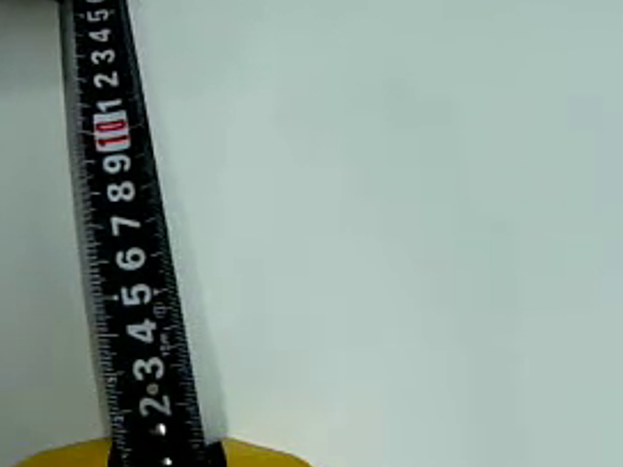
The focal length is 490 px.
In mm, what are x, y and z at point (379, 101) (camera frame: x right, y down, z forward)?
(26, -46, 169)

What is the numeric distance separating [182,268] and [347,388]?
0.061 m

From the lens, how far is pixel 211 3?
0.165 meters

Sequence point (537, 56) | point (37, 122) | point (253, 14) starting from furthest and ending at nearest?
point (537, 56) > point (253, 14) > point (37, 122)

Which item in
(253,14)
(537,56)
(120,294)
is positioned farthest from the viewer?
(537,56)

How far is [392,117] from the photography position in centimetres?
16.8

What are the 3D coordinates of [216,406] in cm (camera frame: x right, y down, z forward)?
(-2.5, 5.0, 13.0)

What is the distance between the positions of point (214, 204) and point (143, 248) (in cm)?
3.3

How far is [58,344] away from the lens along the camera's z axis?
0.123 meters

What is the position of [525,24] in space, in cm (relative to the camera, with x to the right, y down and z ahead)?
(11.0, -9.4, 20.3)

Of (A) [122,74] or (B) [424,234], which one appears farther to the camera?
(B) [424,234]

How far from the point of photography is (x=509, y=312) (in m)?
0.161

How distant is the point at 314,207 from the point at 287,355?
0.046 m

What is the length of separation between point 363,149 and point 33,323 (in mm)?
119

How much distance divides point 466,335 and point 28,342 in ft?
0.450

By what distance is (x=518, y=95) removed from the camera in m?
0.188

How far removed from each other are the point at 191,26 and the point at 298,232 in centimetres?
8.4

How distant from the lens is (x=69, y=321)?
0.126 meters

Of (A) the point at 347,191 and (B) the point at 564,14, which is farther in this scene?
(B) the point at 564,14

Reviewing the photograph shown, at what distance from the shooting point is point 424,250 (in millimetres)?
158

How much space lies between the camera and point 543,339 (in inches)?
6.38

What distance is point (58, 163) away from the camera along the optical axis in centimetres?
13.7

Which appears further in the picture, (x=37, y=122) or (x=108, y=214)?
(x=37, y=122)
